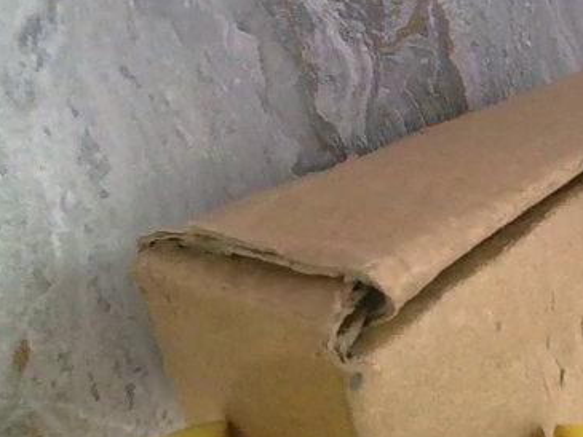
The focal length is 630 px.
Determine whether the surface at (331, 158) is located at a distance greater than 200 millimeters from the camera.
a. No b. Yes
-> a. No
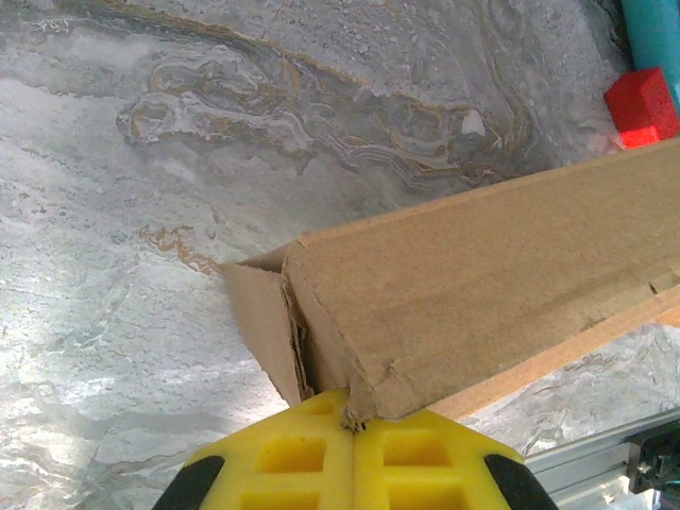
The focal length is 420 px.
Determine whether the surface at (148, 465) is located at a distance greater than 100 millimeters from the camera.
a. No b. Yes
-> b. Yes
